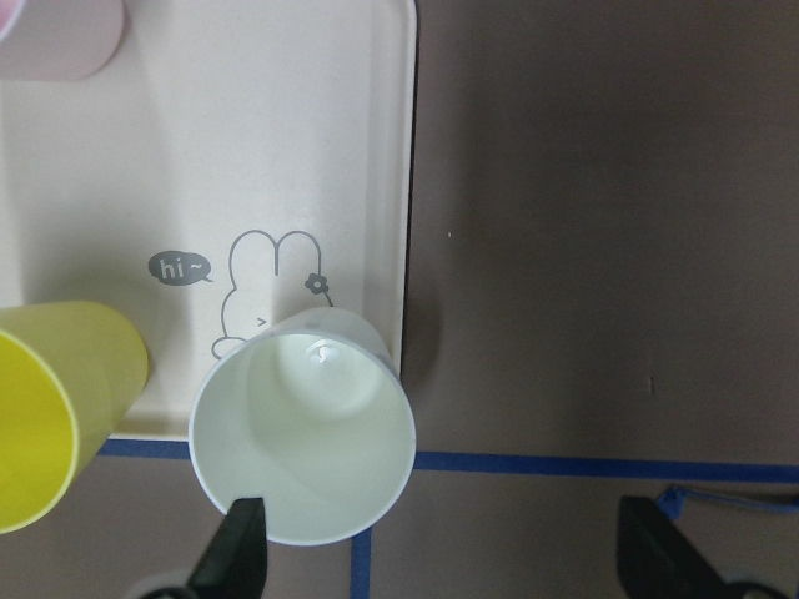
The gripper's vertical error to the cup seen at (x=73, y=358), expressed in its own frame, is 3.2 cm up.
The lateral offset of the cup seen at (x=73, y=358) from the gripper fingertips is 12.9 cm left.
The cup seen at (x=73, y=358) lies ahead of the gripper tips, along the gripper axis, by 4.6 cm.
